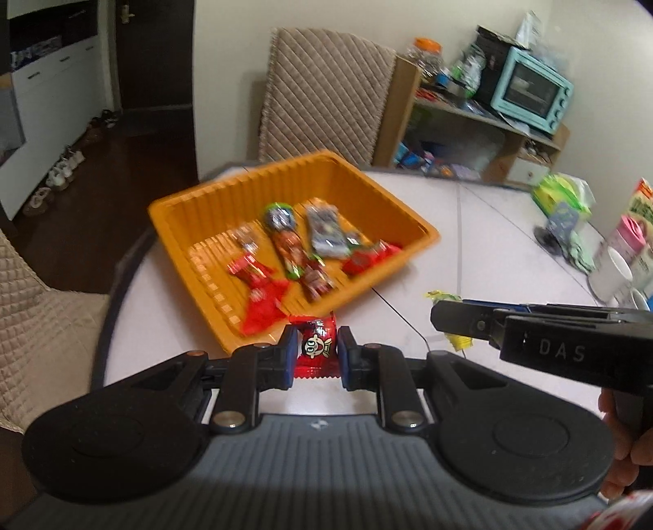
**Question:** Straight-line distance, the teal oven at pixel (x=530, y=89) to the red cartoon-face candy at pixel (x=316, y=344)? Tell me briefly.
**Answer:** 143 centimetres

**Question:** Looking at this photo, is the red cartoon-face candy at pixel (x=316, y=344) or the orange ribbed tray at pixel (x=196, y=203) farther from where the picture was taken? Tell me briefly.
**Answer:** The orange ribbed tray, by depth.

**Question:** Estimate how far from the lens the teal oven at pixel (x=530, y=89) is. Tell me briefly.
**Answer:** Close to 93 centimetres.

**Question:** Length of the straight line joining the surface at (x=123, y=315) and the orange ribbed tray at pixel (x=196, y=203)? Tell me briefly.
**Answer:** Close to 15 centimetres.

**Question:** From the camera's point of view, is the white round table at pixel (x=469, y=253) or the surface at (x=123, y=315) farther away? Tell me briefly.
**Answer:** That would be the white round table at pixel (x=469, y=253).

**Question:** Next, the distance between the white round table at pixel (x=469, y=253) and the surface at (x=523, y=229). Tell me briefly.
**Answer:** My estimate is 21 centimetres.

